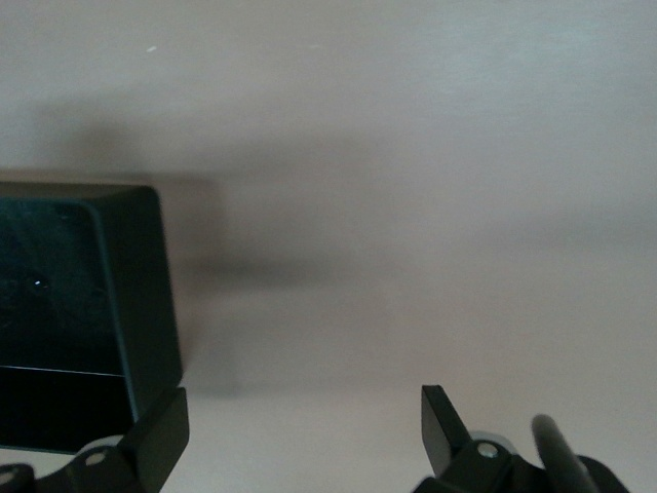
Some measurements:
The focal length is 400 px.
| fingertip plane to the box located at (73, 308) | 24 centimetres |
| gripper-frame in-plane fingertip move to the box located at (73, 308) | left 25 centimetres, down 3 centimetres |
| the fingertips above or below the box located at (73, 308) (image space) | below |
